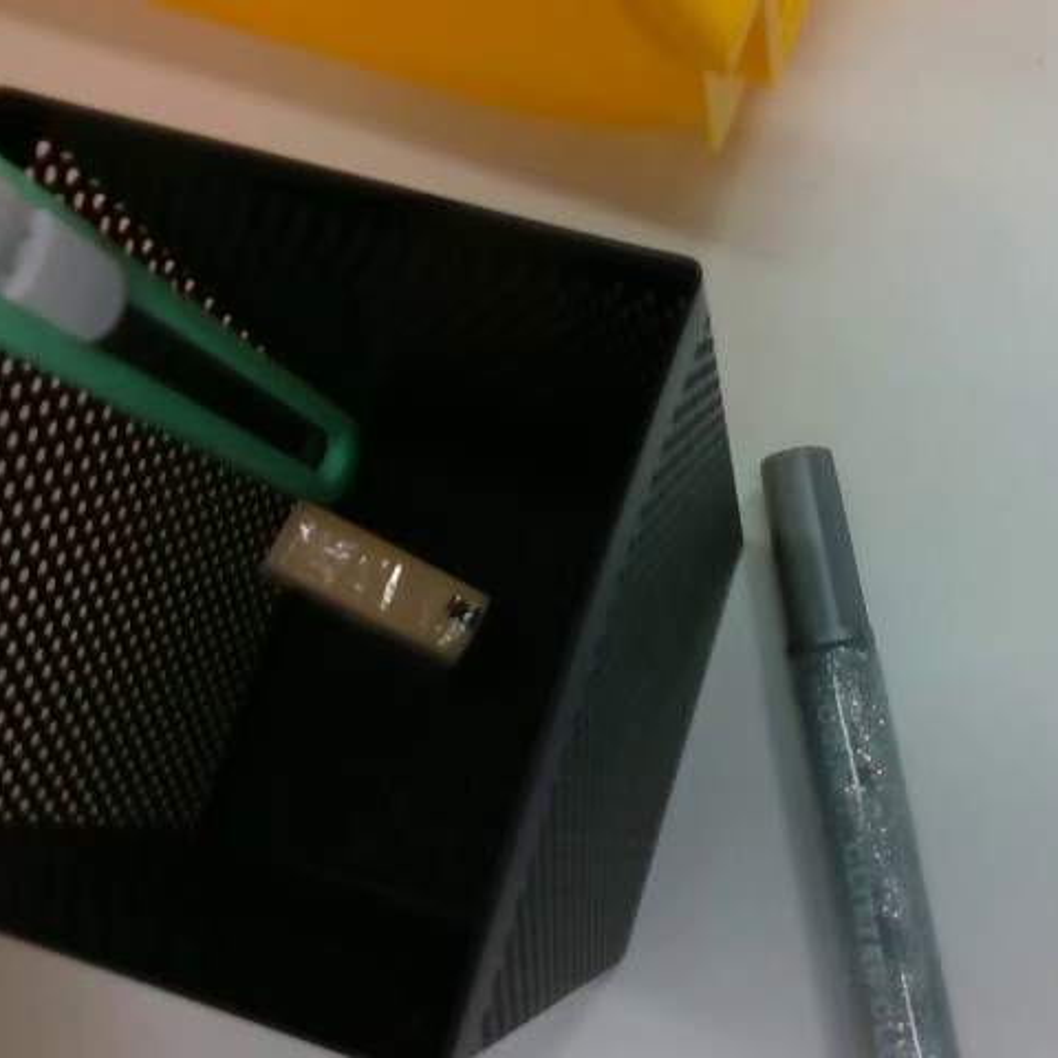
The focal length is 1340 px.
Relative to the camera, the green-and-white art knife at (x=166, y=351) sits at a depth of 165 millimetres.
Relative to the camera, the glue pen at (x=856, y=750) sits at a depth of 205 millimetres.
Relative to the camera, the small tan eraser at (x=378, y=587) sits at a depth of 199 millimetres.
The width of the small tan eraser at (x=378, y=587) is 13 millimetres.
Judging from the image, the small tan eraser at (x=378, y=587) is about 32 millimetres long.
